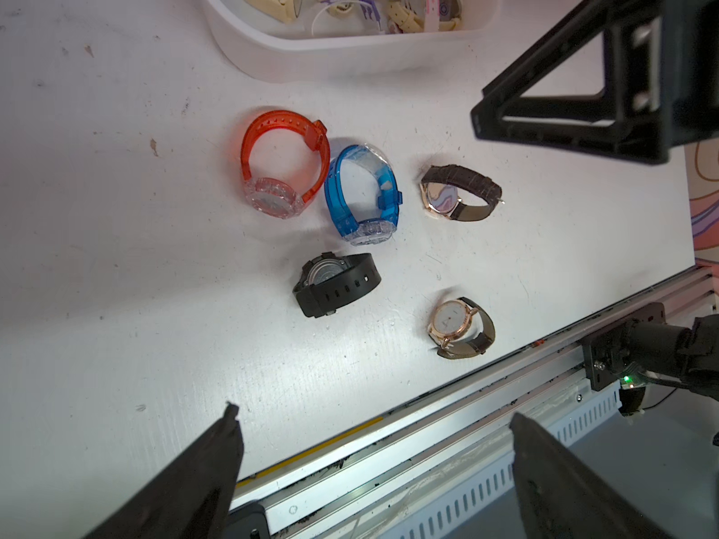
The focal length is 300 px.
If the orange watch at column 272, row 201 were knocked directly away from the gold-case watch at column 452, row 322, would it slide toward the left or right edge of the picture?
left
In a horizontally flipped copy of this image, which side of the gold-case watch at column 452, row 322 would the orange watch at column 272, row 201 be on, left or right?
right
